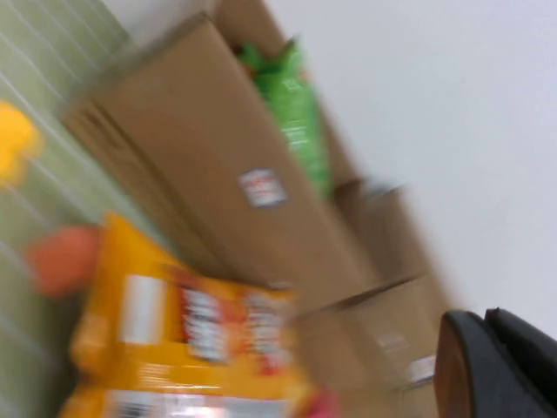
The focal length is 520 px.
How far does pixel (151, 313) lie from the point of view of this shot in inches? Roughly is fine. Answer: roughly 13 in
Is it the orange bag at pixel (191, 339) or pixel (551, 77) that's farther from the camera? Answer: pixel (551, 77)
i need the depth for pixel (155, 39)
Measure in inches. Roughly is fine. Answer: roughly 16 in
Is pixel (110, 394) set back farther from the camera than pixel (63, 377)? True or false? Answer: false
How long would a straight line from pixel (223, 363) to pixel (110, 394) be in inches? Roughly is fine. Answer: roughly 4 in
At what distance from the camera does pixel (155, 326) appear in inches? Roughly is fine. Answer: roughly 13 in
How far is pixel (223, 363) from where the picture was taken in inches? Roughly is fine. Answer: roughly 14 in
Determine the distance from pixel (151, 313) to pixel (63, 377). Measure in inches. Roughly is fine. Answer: roughly 3 in
